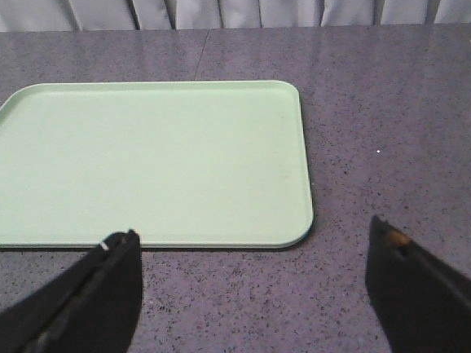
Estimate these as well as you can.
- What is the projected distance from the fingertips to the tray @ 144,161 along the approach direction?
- 302 mm.
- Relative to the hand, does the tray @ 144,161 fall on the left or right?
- Left.
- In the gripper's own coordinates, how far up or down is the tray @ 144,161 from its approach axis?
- Down: 94 mm.
